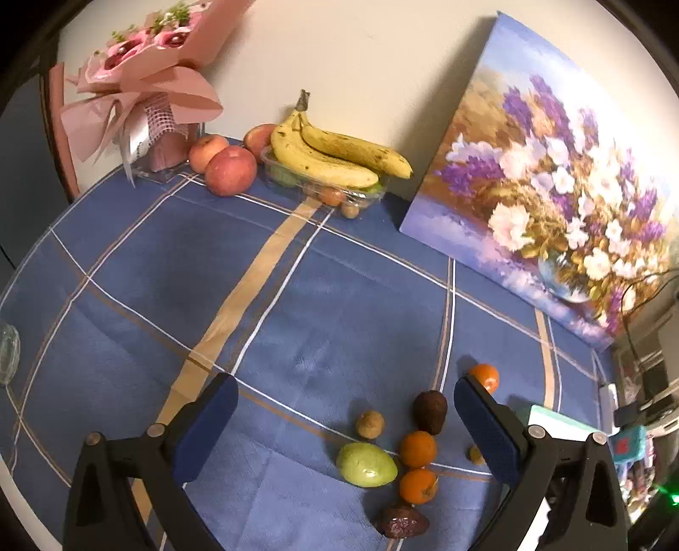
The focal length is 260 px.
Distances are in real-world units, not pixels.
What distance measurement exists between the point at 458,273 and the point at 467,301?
0.05 meters

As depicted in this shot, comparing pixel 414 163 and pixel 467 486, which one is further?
pixel 414 163

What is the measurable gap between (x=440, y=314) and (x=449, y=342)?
37 millimetres

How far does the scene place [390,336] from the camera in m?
0.27

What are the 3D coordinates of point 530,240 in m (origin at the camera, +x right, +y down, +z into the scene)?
(0.285, -0.088, 0.316)

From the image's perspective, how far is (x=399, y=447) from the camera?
211mm

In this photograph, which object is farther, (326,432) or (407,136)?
(407,136)

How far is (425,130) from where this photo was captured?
32.8 cm

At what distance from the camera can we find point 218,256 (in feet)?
0.89

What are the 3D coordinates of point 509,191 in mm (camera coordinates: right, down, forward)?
(231, -148, 287)

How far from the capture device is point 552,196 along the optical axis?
0.26 m

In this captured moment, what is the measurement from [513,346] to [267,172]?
1.430 ft

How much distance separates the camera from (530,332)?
340 mm

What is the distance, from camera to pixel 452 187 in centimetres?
31.3

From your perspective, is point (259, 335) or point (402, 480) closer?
point (402, 480)

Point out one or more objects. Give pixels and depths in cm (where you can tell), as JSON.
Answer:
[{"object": "clear punnet", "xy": [296, 178]}, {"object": "pink bouquet", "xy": [148, 98]}, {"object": "brown nut-like fruit", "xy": [369, 424], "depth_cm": 20.1}, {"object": "flower painting", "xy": [561, 186]}, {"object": "green fruit", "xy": [366, 463], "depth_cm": 17.1}]

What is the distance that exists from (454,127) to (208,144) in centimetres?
35.2

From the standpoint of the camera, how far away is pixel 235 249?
0.931 feet
